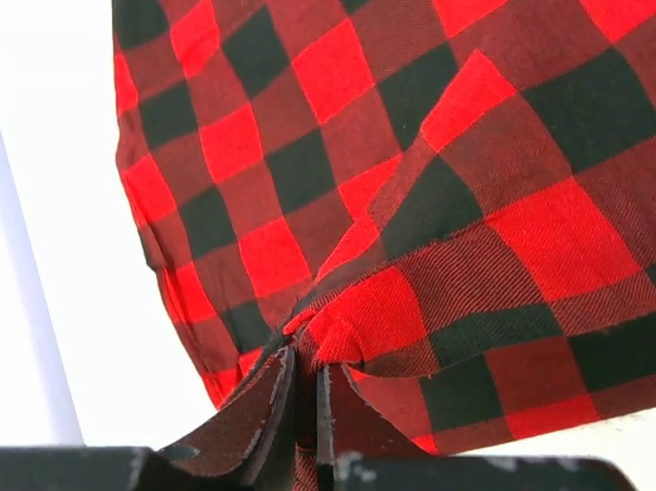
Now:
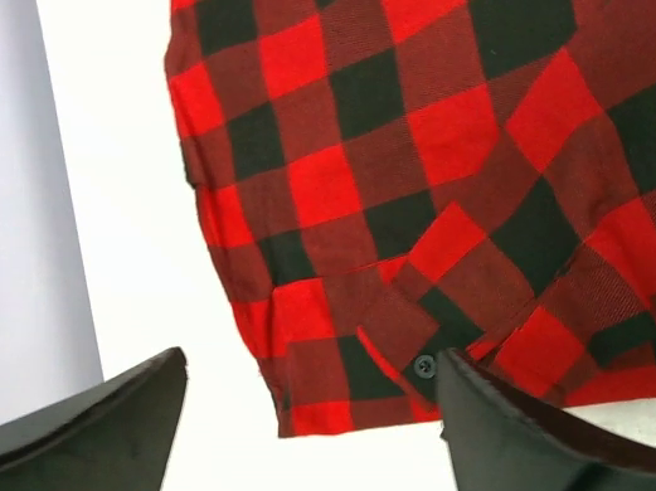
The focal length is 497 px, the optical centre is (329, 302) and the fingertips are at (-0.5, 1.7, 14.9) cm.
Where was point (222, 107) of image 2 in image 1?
[172, 194]
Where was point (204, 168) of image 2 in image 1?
[162, 251]
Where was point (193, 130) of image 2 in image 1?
[148, 217]
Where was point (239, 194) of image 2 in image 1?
[198, 272]
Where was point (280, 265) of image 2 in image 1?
[242, 334]
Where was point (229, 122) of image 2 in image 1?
[181, 207]
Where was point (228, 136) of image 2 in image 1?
[181, 220]
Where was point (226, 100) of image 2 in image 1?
[175, 187]
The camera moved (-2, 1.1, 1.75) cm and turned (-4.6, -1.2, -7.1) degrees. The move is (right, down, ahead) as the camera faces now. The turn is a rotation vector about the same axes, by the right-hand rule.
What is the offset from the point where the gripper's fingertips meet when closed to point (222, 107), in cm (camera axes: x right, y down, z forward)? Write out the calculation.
Match in image 1: (172, 194)
Lens distortion: small
Without the rotation = (172, 194) rotated by (4.6, 1.2, 7.1) degrees = (197, 134)
Shift in y = 134 - 107 = 27 px
Pixels from centre = 134 - 302 = -168 px
Depth = (focal length * move down - pixels from centre * move ahead) / shift = (497 * 1.1 - (-168) * 1.75) / 27 = (546.7 - (-294)) / 27 = 840.7 / 27 = 31.1 cm
Right of the camera = (x - centre x) * depth / focal length = (222 - 329) * 31.1 / 497 = -6.7 cm
Down from the camera = (y - centre y) * depth / focal length = (107 - 302) * 31.1 / 497 = -12.2 cm
Offset = (right, down, depth) - fingertips = (-6.7, -12.2, 31.1) - (-0.5, 1.7, 14.9) = (-6.2, -13.9, 16.2) cm
Would closing now pinch that exact spot? no
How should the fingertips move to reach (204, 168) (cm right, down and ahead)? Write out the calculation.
Match in image 1: (162, 251)
Lens distortion: small
Without the rotation = (162, 251) rotated by (4.6, 1.2, 7.1) degrees = (181, 191)
Shift in x = 181 - 204 = -23 px
Pixels from centre = 181 - 329 = -148 px
Depth = (focal length * move right - pixels from centre * move ahead) / shift = (497 * (-2) - (-148) * 1.75) / (-23) = (-994 - (-259)) / (-23) = -735 / (-23) = 32.0 cm
Right of the camera = (x - centre x) * depth / focal length = (204 - 329) * 32.0 / 497 = -8.0 cm
Down from the camera = (y - centre y) * depth / focal length = (168 - 302) * 32.0 / 497 = -8.6 cm
Offset = (right, down, depth) - fingertips = (-8.0, -8.6, 32.0) - (-0.5, 1.7, 14.9) = (-7.5, -10.3, 17.1) cm
Would closing now pinch that exact spot? no
